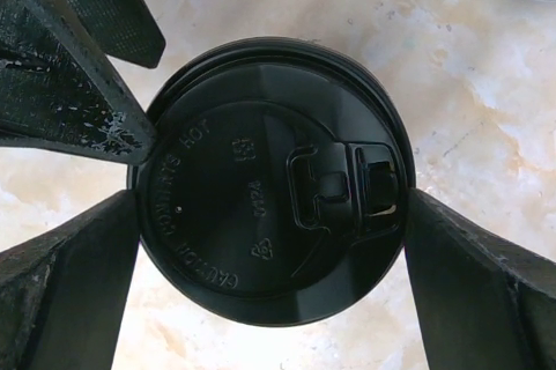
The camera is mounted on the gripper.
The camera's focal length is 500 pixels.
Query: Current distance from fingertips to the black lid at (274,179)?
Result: 9 millimeters.
